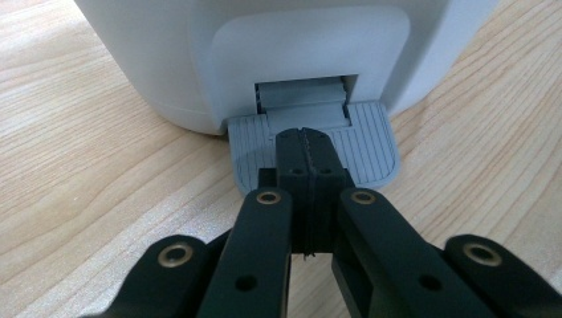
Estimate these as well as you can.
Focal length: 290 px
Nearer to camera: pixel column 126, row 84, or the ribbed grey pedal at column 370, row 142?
The ribbed grey pedal at column 370, row 142.
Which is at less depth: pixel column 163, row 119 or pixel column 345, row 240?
Pixel column 345, row 240.
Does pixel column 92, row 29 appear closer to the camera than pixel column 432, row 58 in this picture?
No.
